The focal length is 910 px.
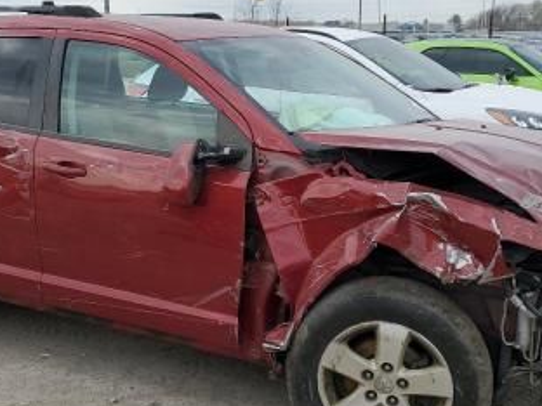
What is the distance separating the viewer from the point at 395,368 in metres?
3.43

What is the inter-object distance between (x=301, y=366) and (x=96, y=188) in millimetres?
1222

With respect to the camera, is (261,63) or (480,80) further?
(480,80)

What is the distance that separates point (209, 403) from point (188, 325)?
0.49 meters

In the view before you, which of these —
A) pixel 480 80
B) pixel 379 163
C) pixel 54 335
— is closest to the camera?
pixel 379 163

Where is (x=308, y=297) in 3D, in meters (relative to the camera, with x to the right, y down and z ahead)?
(0.14, 0.37, 3.54)

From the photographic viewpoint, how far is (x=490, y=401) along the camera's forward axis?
342 centimetres

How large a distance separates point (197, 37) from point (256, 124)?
680 mm

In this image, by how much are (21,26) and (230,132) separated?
55.5 inches

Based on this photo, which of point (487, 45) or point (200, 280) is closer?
point (200, 280)

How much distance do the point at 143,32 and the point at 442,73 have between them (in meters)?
6.18

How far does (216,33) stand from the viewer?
4.37m

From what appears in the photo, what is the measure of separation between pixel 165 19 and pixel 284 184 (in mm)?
1398

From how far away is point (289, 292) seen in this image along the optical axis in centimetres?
365

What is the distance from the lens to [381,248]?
355 cm

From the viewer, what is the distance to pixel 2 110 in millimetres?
4385

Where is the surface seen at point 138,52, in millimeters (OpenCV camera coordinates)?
(-600, -678, 4081)

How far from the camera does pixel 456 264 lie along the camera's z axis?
3.27m

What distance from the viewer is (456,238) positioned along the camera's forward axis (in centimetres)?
331

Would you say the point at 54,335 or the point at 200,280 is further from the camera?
the point at 54,335

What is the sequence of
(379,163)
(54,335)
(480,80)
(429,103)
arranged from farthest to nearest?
(480,80)
(429,103)
(54,335)
(379,163)

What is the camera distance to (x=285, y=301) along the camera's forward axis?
3686 mm

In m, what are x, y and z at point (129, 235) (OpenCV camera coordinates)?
(-0.62, 0.14, 3.95)
